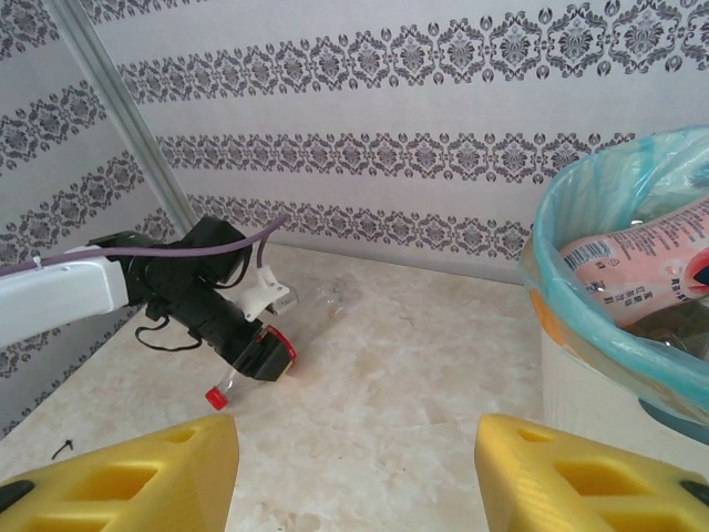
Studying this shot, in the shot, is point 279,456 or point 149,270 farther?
point 279,456

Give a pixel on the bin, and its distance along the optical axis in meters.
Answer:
(587, 389), 0.278 meters

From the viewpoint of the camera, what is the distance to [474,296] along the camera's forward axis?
26.28 inches

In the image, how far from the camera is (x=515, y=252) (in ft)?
2.124

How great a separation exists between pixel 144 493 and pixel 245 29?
26.32 inches

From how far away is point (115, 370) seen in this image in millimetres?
722

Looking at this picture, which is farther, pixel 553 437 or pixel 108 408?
pixel 108 408

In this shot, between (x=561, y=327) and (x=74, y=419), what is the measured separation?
708 millimetres

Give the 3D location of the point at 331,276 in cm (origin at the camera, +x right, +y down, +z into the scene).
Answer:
(-4.1, 1.0, 78.0)

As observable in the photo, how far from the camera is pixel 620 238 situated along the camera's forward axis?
1.014 ft

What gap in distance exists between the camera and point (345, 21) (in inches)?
21.09

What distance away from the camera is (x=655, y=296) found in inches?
11.59

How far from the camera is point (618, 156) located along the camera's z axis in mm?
350

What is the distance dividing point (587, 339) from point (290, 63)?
540 millimetres

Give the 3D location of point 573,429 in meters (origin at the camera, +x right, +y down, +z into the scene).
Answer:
(0.168, 0.122, 0.333)

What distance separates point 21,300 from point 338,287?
464mm

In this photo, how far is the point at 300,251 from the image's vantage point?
0.860 metres

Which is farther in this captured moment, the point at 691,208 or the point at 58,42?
the point at 58,42
